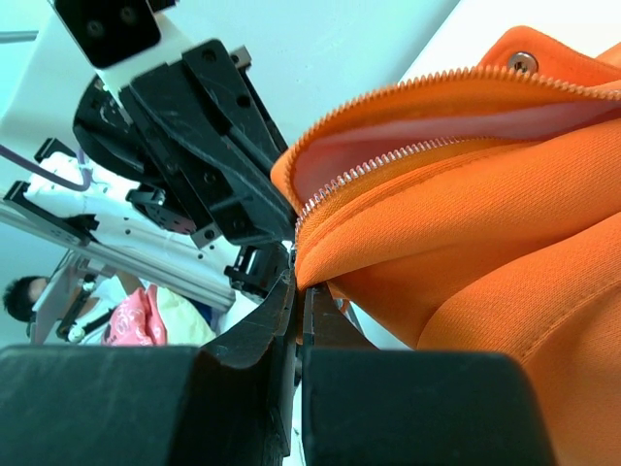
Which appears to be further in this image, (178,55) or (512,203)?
(178,55)

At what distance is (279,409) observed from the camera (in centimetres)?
6.1

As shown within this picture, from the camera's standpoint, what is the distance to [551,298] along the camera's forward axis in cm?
11.2

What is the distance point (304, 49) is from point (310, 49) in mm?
11

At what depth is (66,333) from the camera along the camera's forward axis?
2.913ft

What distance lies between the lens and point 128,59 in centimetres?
20.2

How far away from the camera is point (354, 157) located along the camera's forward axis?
0.142m

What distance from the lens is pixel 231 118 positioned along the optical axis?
0.187 meters

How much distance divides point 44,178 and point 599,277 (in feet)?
1.662

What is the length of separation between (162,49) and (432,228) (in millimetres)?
178

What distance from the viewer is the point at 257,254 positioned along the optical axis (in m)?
0.517

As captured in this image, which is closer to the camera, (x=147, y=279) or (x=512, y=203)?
(x=512, y=203)

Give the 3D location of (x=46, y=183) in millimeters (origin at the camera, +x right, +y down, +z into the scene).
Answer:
(-309, -53, 427)

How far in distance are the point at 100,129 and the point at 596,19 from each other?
1.647ft

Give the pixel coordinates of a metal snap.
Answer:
(524, 64)

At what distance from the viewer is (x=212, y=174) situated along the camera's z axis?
20.7 centimetres

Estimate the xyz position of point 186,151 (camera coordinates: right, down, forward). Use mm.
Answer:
(-71, -42, 204)

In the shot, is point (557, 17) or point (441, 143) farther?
point (557, 17)
